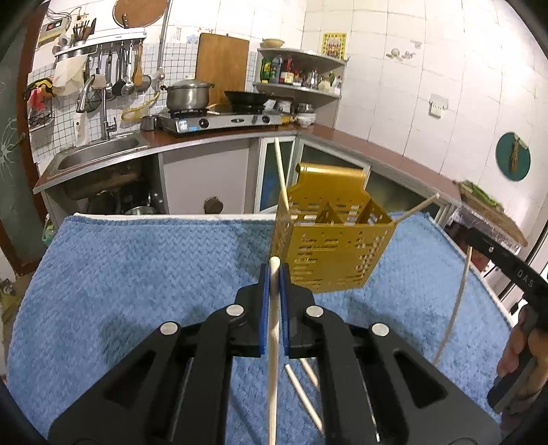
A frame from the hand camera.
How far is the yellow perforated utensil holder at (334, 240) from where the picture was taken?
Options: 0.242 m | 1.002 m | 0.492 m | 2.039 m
0.242 m

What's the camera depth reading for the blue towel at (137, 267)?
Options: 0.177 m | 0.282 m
0.282 m

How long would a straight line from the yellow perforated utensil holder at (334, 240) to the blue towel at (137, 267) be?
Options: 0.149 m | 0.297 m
0.297 m

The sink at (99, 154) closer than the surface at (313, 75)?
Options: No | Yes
Yes

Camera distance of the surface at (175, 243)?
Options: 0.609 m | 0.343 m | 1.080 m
0.343 m

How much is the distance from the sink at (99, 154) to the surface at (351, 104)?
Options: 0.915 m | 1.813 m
1.813 m

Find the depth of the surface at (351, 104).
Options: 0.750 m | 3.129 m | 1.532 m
1.532 m

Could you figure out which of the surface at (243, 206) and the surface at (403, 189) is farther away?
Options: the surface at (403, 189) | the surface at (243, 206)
the surface at (243, 206)

